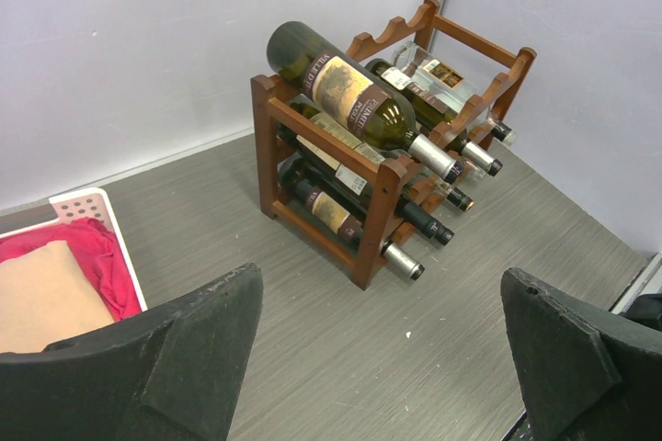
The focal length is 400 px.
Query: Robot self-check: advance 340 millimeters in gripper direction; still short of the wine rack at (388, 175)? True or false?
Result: false
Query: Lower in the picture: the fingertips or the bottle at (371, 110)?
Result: the fingertips
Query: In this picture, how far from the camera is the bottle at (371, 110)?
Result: 463 millimeters
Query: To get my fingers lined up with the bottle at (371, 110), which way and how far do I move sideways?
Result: left 15 millimeters
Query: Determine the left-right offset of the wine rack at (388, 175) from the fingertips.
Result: right 4 millimeters
